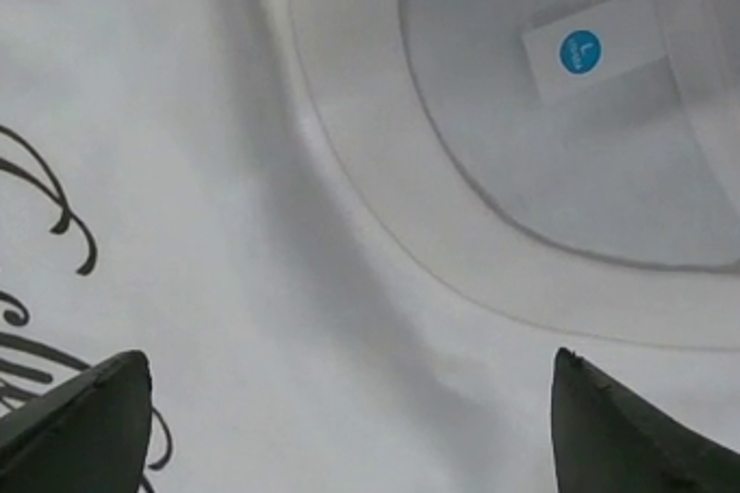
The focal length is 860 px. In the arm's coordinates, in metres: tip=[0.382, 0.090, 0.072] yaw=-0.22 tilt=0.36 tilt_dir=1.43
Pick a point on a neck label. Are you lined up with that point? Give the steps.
Neck label: pixel (589, 53)
Going straight down, the gripper lands at: (365, 224)
Offset right in the picture ≈ 0.047 m
Offset up in the picture ≈ 0.040 m
Picture right, in the arm's axes = (cos(yaw), sin(yaw)) = (cos(-0.22), sin(-0.22)) = (0.976, -0.218)
Picture up, in the arm's axes = (-sin(yaw), cos(yaw)) = (0.218, 0.976)
Move = offset right × picture right + offset up × picture up = 0.047 × (0.976, -0.218) + 0.040 × (0.218, 0.976) = (0.055, 0.029) m
New position = tip + move = (0.382, 0.090) + (0.055, 0.029) = (0.437, 0.119) m
Length of the move = √(0.055² + 0.029²) = 0.062 m
Lined up (within 0.02 m)? 0.062 ≥ 0.02, so no
